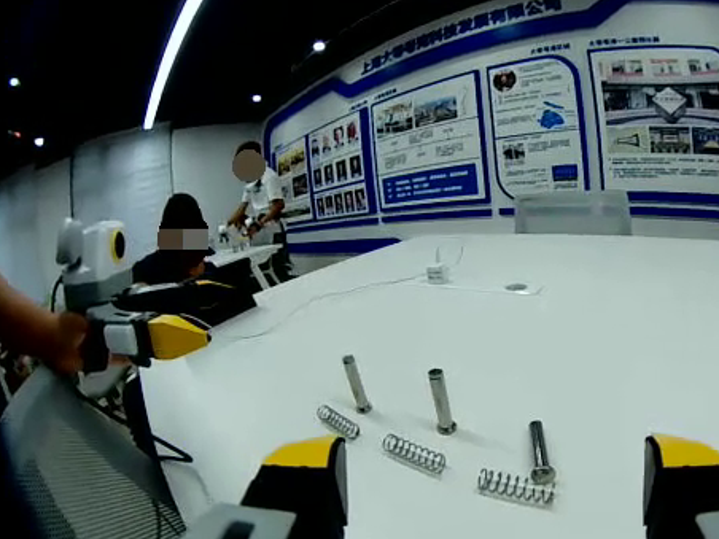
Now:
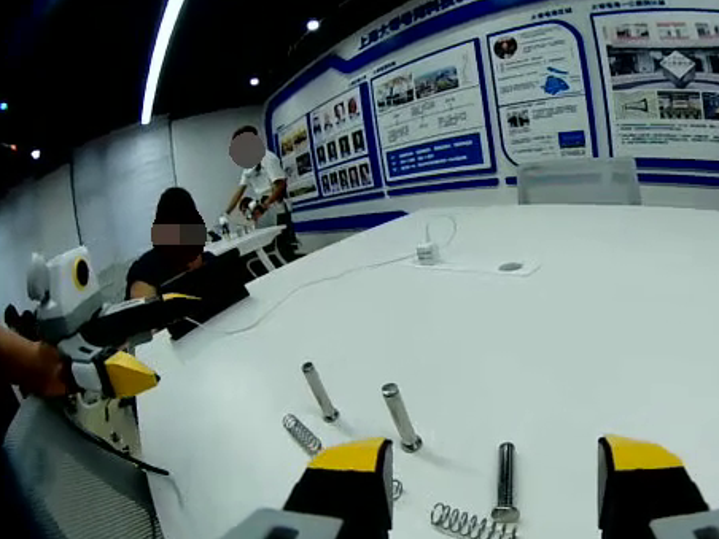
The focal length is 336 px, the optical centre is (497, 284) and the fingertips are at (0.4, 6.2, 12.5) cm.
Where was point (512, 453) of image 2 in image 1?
[541, 430]
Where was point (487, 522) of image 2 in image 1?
[528, 482]
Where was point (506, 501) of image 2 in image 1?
[543, 465]
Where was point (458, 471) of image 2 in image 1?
[494, 448]
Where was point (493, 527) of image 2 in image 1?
[534, 487]
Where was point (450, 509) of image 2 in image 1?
[494, 473]
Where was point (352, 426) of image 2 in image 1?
[384, 417]
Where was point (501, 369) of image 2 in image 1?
[521, 369]
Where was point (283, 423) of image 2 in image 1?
[318, 414]
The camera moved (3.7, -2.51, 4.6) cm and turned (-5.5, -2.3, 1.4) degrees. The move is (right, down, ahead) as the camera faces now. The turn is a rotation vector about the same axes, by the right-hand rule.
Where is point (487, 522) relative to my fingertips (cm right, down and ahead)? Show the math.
Same point in image 1: (528, 482)
Lens distortion: too large to triangulate
Depth by eye ≈ 16.4 cm
Right of the camera ≈ -0.6 cm
Down from the camera ≈ 14.2 cm
Offset = (right, down, depth) - fingertips = (-0.6, 14.2, 16.4) - (0.4, 6.2, 12.5) = (-1.0, 8.0, 3.9) cm
If I closed now, would that point be between the fingertips? no
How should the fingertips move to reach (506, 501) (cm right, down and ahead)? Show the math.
Same point in image 1: (543, 465)
Lens distortion: too large to triangulate
Depth by eye ≈ 16.3 cm
Right of the camera ≈ 0.5 cm
Down from the camera ≈ 12.4 cm
Offset = (right, down, depth) - fingertips = (0.5, 12.4, 16.3) - (0.4, 6.2, 12.5) = (0.1, 6.2, 3.8) cm
If I closed now, would that point be between the fingertips? no
